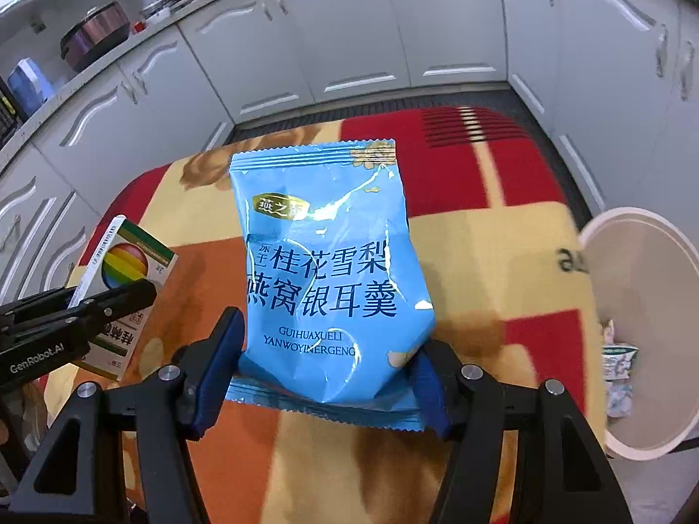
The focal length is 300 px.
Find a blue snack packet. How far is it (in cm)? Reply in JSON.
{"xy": [340, 310], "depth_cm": 9.4}
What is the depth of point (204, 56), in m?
1.148
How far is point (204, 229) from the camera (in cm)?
27.9
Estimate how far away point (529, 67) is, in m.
0.752
